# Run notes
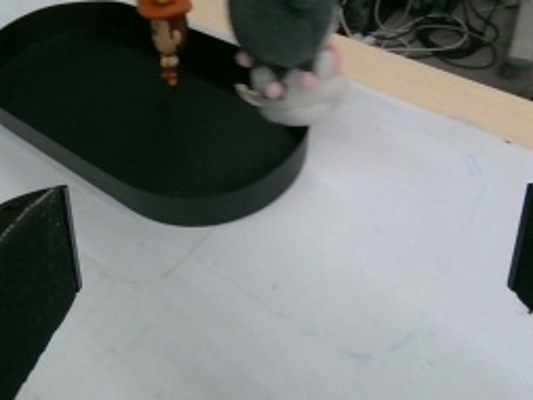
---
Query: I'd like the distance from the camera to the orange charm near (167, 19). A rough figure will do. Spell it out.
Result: thirty-one centimetres
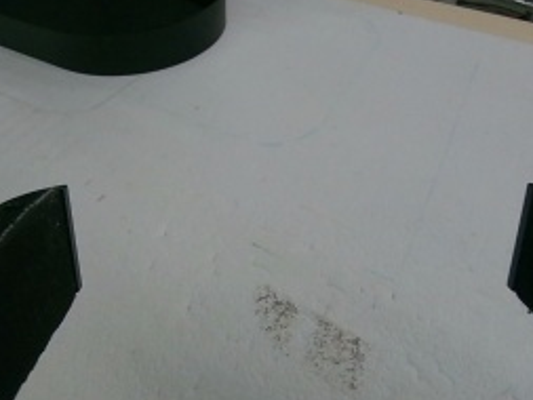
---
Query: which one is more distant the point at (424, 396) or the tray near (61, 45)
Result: the tray near (61, 45)
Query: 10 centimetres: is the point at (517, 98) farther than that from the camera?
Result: yes
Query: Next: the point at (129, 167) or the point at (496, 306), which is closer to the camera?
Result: the point at (496, 306)
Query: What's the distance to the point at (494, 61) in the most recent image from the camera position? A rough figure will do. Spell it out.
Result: thirty-three centimetres
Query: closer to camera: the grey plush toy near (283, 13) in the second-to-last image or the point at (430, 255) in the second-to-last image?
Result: the grey plush toy near (283, 13) in the second-to-last image
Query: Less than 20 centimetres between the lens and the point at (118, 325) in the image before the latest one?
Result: no
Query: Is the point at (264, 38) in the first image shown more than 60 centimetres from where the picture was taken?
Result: no
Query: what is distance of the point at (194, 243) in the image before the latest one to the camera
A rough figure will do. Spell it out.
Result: twenty-eight centimetres
